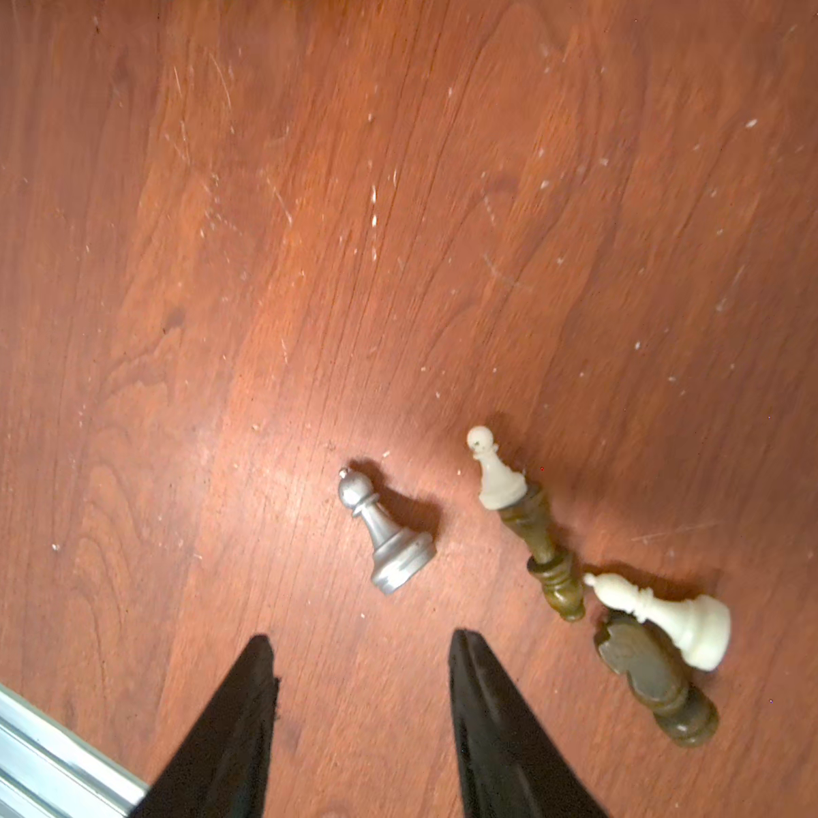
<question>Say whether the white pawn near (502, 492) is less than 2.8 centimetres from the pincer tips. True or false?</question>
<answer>False</answer>
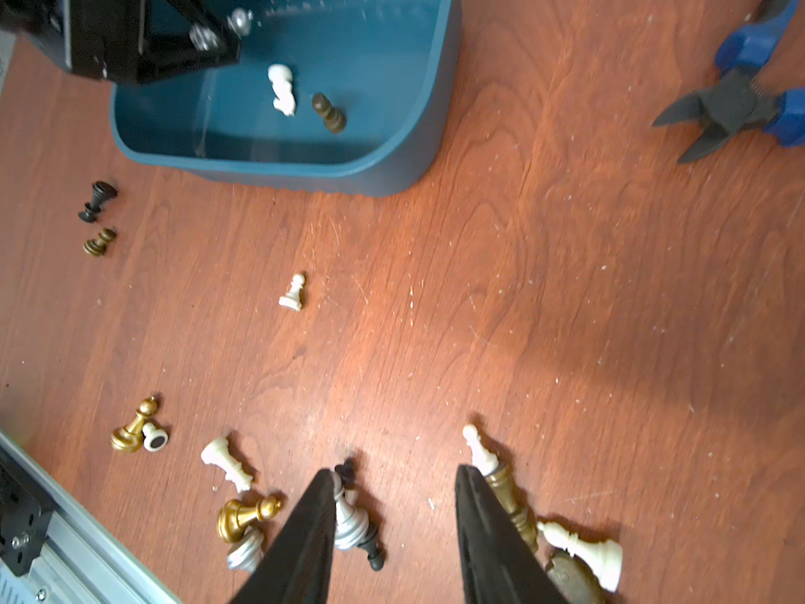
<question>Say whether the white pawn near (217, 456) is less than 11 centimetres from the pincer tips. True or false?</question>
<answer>False</answer>
